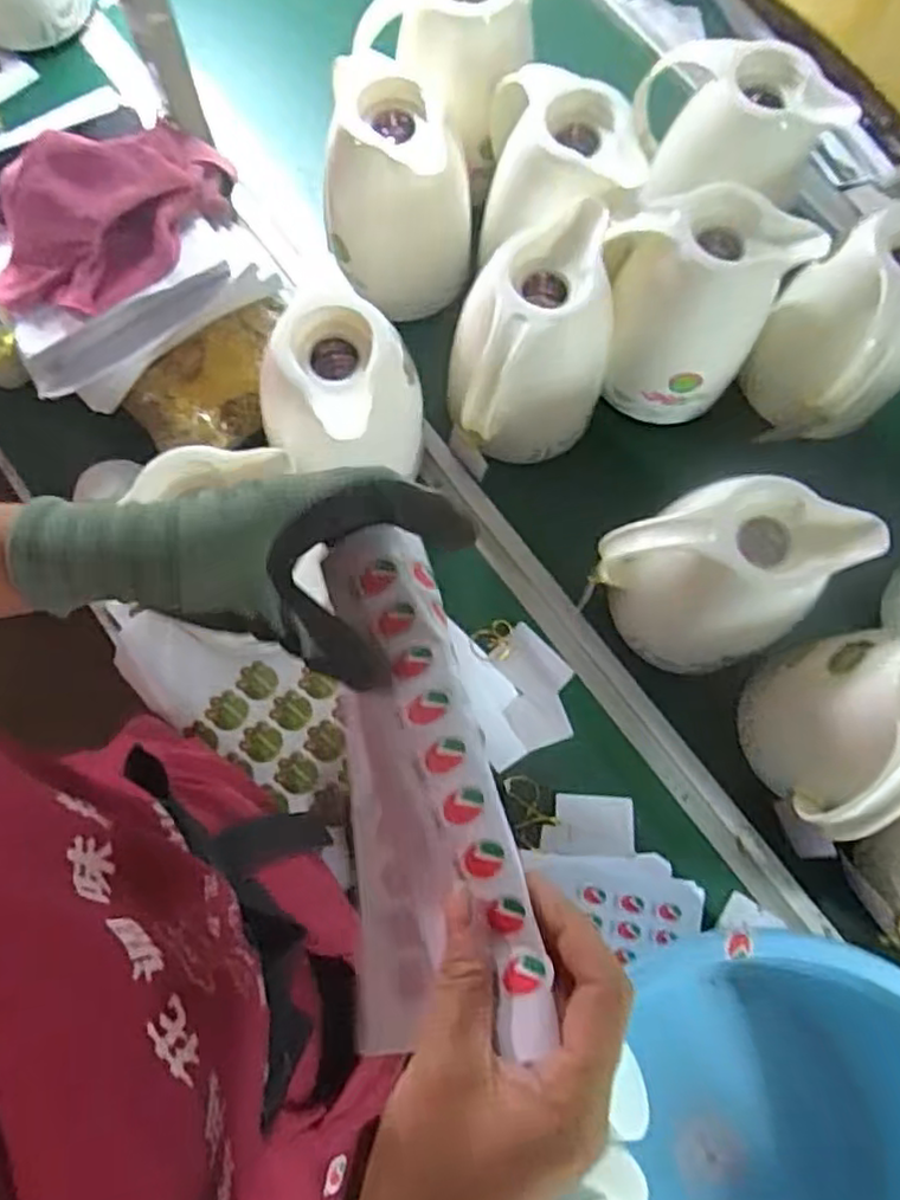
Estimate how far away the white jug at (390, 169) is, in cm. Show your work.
Edge pixels: (393, 60), (393, 321)
Real size ≈ 25.1 cm
Size in pixels = 321 − 60 = 261 px
Focal length ≈ 760 px
Distance = focal length × real size ÷ size in pixels = 760 × 25.1 ÷ 261 = 73.1 cm
